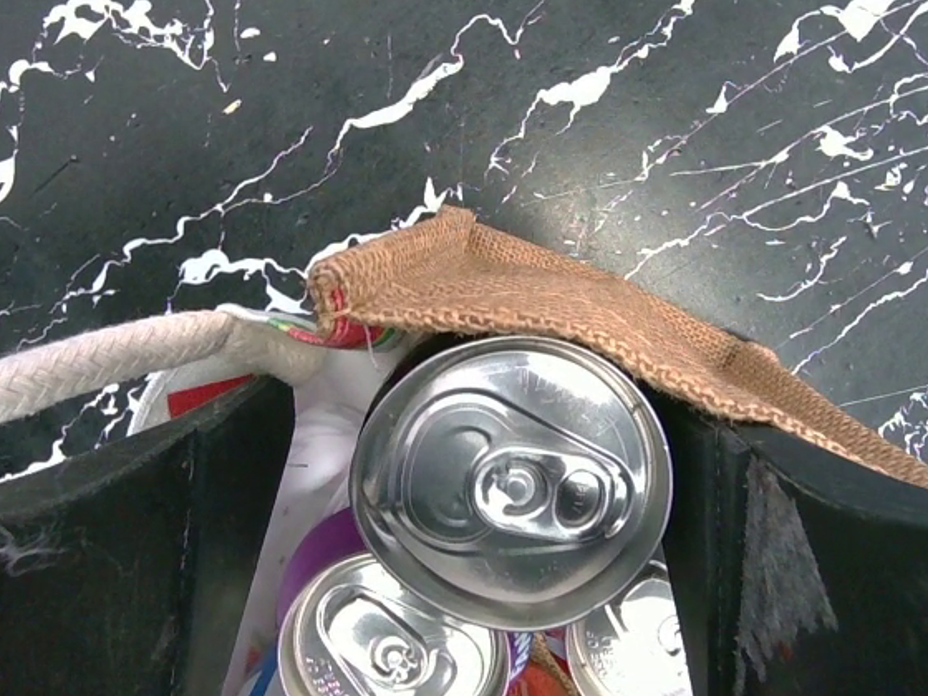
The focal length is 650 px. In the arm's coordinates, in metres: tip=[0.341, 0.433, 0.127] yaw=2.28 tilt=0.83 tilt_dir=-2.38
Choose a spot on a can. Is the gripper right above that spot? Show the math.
Can: pixel (511, 471)
Where the gripper would land: (467, 381)
Gap right in the image ≈ 0.010 m
Gap up in the image ≈ -0.010 m
Image right, in the arm's axes = (cos(yaw), sin(yaw)) = (cos(2.28), sin(2.28)) = (-0.651, 0.759)
Image up, in the arm's axes = (-sin(yaw), cos(yaw)) = (-0.759, -0.651)
Move = gap right × image right + gap up × image up = 0.010 × (-0.651, 0.759) + (-0.010) × (-0.759, -0.651) = (0.001, 0.014) m
Target = tip + move = (0.341, 0.433) + (0.001, 0.014) = (0.342, 0.447) m
Length of the move = √(0.001² + 0.014²) = 0.014 m
Lined up (within 0.02 m)? 0.014 < 0.02, so yes
